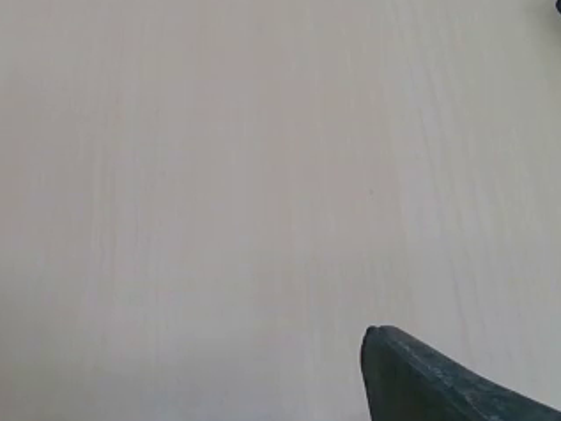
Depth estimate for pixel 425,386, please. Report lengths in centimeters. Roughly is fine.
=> Maybe 11 cm.
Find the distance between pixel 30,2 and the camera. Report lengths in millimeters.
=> About 267 mm.
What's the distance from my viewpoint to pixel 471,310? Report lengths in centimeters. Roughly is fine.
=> It's roughly 21 cm from the lens.
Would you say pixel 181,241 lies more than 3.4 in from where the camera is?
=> yes
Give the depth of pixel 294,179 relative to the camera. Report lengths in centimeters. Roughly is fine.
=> 23 cm, roughly.
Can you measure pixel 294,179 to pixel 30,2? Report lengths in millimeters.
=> Roughly 130 mm in a straight line.
